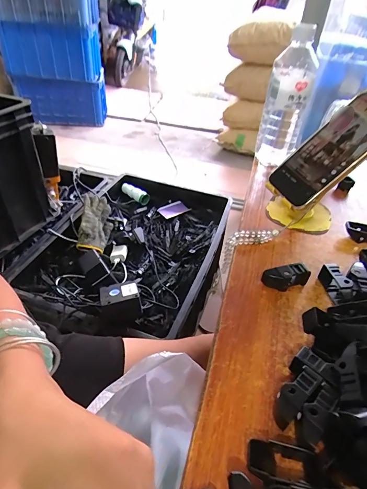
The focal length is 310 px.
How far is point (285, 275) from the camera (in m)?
0.34
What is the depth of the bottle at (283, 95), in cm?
52.0
